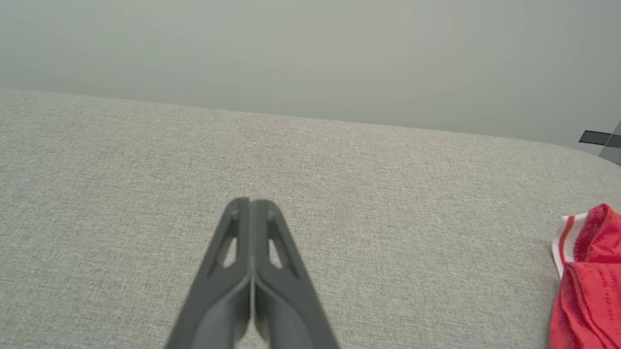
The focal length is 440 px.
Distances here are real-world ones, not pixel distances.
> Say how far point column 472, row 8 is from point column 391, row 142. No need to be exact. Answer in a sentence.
As the crow flies, point column 472, row 8 to point column 391, row 142 is 10 inches.
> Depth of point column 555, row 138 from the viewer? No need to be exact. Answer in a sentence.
In this image, the depth of point column 555, row 138 is roughly 27 inches.
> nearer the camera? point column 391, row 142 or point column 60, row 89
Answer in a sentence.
Looking at point column 391, row 142 and point column 60, row 89, what sits nearer the lens is point column 391, row 142.
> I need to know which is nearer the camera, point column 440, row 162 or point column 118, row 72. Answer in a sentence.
In the comparison between point column 440, row 162 and point column 118, row 72, the closer to the camera is point column 440, row 162.
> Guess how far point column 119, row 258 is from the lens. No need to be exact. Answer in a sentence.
Along the camera's viewing axis, point column 119, row 258 is 10 inches out.
